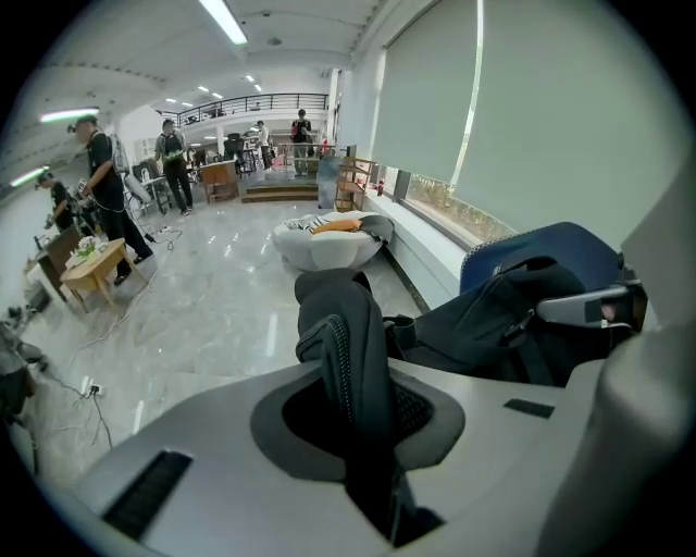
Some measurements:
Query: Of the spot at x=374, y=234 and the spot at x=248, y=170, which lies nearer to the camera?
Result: spot at x=374, y=234
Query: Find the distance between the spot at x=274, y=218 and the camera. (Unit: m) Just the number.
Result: 2.01
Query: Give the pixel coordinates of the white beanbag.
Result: x=326, y=238
